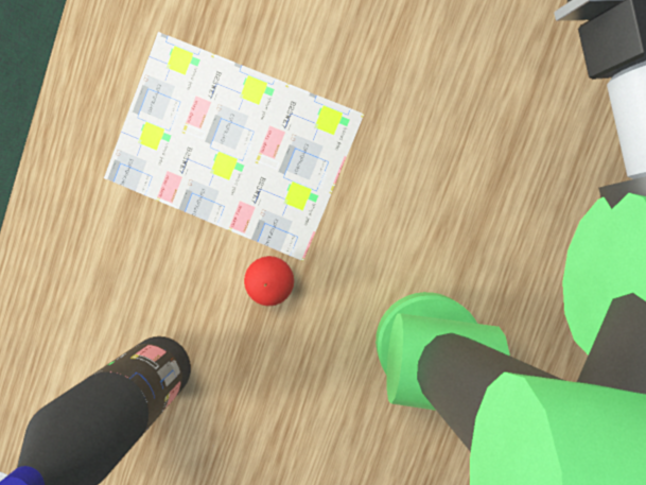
Prompt: The surface at (53, 4) vs the bottle seen at (97, 421): is the first one nearer the camera?
Options: Yes | No
Response: No

Prompt: Which one is more distant from the lens: the surface at (11, 136) or the surface at (146, 418)?
Options: the surface at (146, 418) | the surface at (11, 136)
Response: the surface at (11, 136)

Prompt: For the surface at (67, 75) and the surface at (542, 399), which is farther from the camera?
Options: the surface at (67, 75) | the surface at (542, 399)
Response: the surface at (67, 75)

Prompt: Guess how far the surface at (419, 314) is from the lens.
Options: 140 cm | 61 cm | 93 cm | 41 cm
Response: 61 cm

Prompt: Give the depth of the surface at (331, 340) relative to the camera.
Options: 65 cm | 119 cm
Response: 65 cm

